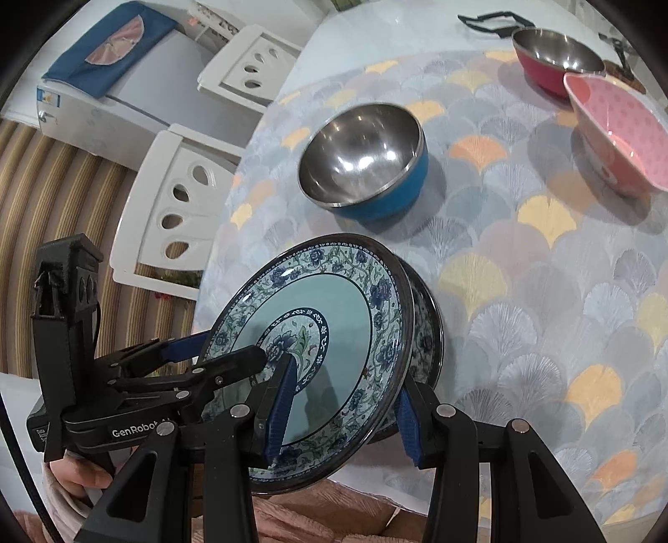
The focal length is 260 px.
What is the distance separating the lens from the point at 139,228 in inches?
15.54

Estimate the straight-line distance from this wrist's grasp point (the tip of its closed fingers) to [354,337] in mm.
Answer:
16

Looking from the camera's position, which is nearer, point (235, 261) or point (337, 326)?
point (337, 326)

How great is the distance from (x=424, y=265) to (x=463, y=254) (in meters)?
0.034

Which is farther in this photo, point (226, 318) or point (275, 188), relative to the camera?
point (275, 188)

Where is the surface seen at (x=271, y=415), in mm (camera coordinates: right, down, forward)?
(-22, 42, 77)

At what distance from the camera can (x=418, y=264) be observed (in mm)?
206

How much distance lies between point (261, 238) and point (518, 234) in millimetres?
288

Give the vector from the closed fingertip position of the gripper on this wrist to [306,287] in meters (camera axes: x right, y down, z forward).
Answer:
(-0.020, -0.039, 0.039)

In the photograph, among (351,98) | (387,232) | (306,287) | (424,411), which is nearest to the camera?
(424,411)

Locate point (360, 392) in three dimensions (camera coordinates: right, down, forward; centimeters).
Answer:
(1.2, 4.7, 11.3)

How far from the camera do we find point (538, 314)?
14.8cm

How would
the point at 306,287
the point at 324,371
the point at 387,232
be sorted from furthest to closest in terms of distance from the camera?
the point at 387,232, the point at 306,287, the point at 324,371

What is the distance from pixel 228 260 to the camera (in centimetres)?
35.0

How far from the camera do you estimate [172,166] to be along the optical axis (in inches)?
16.45

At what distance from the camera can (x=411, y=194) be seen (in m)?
0.183

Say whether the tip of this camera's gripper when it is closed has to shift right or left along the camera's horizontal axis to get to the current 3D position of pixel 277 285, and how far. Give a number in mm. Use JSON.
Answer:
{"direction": "left", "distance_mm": 43}

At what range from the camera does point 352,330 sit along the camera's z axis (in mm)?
135

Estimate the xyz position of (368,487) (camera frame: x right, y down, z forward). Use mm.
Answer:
(31, 182, 186)

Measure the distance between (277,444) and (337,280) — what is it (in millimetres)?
102

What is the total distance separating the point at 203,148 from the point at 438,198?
524 mm

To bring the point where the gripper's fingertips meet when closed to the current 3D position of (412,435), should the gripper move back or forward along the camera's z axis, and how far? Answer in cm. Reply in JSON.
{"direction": "back", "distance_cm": 5.5}

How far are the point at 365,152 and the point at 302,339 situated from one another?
0.188 meters

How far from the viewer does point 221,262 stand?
360 mm

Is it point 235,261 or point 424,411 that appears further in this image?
point 235,261

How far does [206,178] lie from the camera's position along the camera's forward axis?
19.23 inches

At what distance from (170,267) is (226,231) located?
7.60 inches
